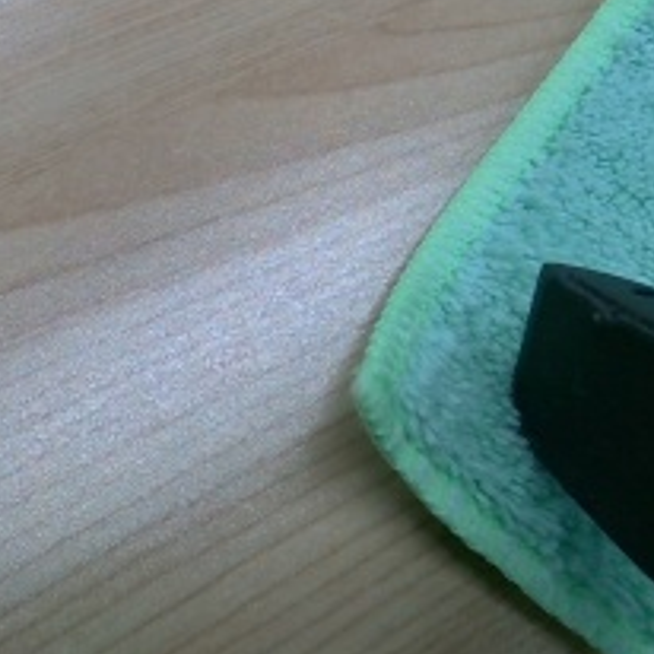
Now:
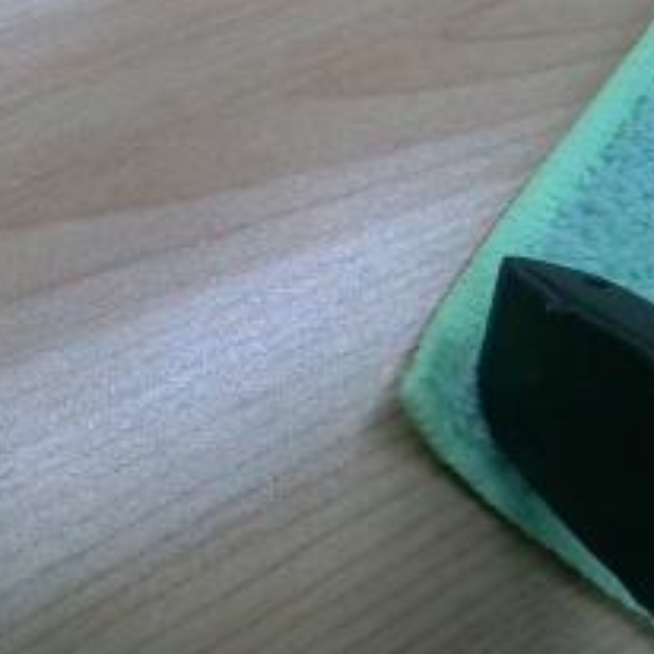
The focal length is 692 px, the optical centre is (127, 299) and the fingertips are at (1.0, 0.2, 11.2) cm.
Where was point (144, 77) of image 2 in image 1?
[65, 81]
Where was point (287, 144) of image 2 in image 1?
[213, 148]
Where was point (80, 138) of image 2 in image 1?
out of view
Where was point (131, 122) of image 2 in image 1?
[51, 128]
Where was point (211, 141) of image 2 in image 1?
[133, 147]
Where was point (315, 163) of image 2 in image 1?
[242, 168]
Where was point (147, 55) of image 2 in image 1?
[69, 57]
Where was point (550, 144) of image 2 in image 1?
[490, 139]
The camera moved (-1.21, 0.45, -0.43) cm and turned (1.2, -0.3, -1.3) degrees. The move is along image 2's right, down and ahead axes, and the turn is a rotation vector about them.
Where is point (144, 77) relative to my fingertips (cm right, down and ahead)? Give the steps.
Match in image 1: (65, 81)
Lens distortion: small
Corrected for the turn = (65, 81) rotated by (-1.2, 0.3, 1.3) degrees = (74, 96)
Parallax in x = 74 - 144 = -70 px
Pixels from centre = 74 - 127 = -53 px
Depth = (focal length * move right - pixels from centre * move ahead) / parallax = (692 * (-1.21) - (-53) * (-0.43)) / (-70) = (-837.32 - 22.79) / (-70) = -860.11 / (-70) = 12.3 cm
Right of the camera = (x - centre x) * depth / focal length = (144 - 127) * 12.3 / 692 = 0.3 cm
Down from the camera = (y - centre y) * depth / focal length = (77 - 299) * 12.3 / 692 = -3.9 cm
Offset = (right, down, depth) - fingertips = (0.3, -3.9, 12.3) - (1.0, 0.2, 11.2) = (-0.7, -4.1, 1.1) cm
Between the fingers? no
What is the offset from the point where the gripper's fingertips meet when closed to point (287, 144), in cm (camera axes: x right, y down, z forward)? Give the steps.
Match in image 1: (213, 148)
Lens distortion: small
Corrected for the turn = (213, 148) rotated by (-1.2, 0.3, 1.3) degrees = (220, 165)
Parallax in x = 220 - 287 = -67 px
Pixels from centre = 220 - 127 = 93 px
Depth = (focal length * move right - pixels from centre * move ahead) / parallax = (692 * (-1.21) - 93 * (-0.43)) / (-67) = (-837.32 - (-39.99)) / (-67) = -797.33 / (-67) = 11.9 cm
Right of the camera = (x - centre x) * depth / focal length = (287 - 127) * 11.9 / 692 = 2.8 cm
Down from the camera = (y - centre y) * depth / focal length = (144 - 299) * 11.9 / 692 = -2.7 cm
Offset = (right, down, depth) - fingertips = (2.8, -2.7, 11.9) - (1.0, 0.2, 11.2) = (1.8, -2.9, 0.7) cm
Between the fingers? no
